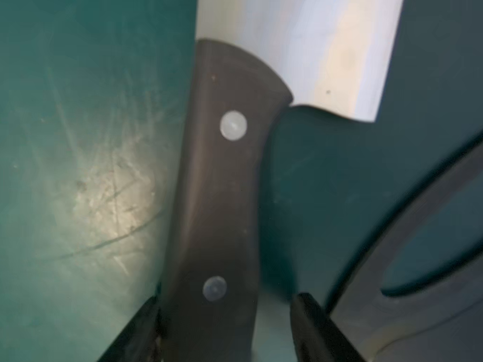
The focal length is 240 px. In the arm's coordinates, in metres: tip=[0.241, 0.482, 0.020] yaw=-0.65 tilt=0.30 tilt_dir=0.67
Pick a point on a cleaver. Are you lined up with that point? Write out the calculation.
Cleaver: at (295, 37)
Spot straight below the gripper: (234, 322)
Gap right in the image ≈ 0.016 m
Gap up in the image ≈ 0.094 m
Image right, in the arm's axes = (cos(yaw), sin(yaw)) = (cos(-0.65), sin(-0.65)) = (0.796, -0.605)
Image up, in the arm's axes = (-sin(yaw), cos(yaw)) = (0.605, 0.796)
Move = gap right × image right + gap up × image up = 0.016 × (0.796, -0.605) + 0.094 × (0.605, 0.796) = (0.070, 0.065) m
Goal = tip + move = (0.241, 0.482) + (0.070, 0.065) = (0.311, 0.547) m
Length of the move = √(0.070² + 0.065²) = 0.096 m
Lined up (within 0.02 m)? 0.096 ≥ 0.02, so no
